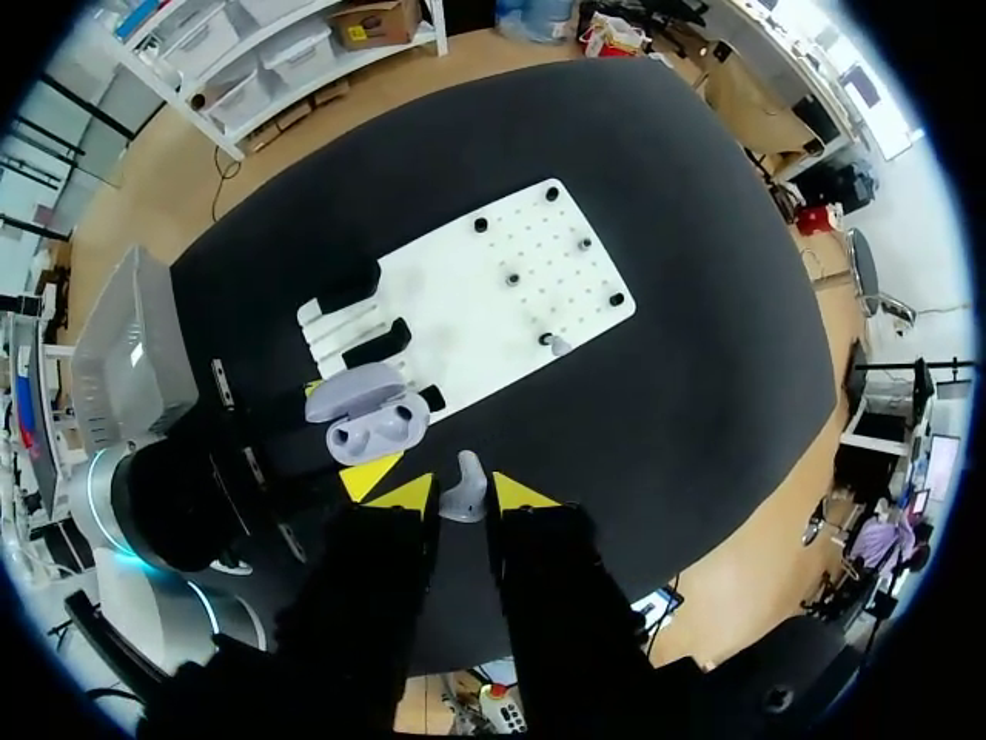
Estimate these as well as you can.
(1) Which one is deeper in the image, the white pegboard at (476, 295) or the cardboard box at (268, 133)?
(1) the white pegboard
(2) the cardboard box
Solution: (2)
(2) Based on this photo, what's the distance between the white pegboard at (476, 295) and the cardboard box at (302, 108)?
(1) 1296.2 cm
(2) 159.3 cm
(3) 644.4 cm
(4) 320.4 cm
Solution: (2)
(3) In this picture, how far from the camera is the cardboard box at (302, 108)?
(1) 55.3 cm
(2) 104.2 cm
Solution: (2)
